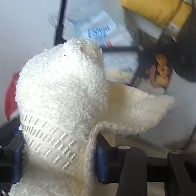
<question>The yellow tube near (155, 4) closer than the surface at (29, 70)? Return a boolean.</question>
<answer>False</answer>
<question>The surface at (36, 191) or the surface at (49, 60): which one is farther away from the camera?</question>
<answer>The surface at (49, 60).</answer>
<question>Which sits in front relative to the camera, the surface at (74, 185) or the surface at (72, 56)?</question>
<answer>The surface at (74, 185).</answer>
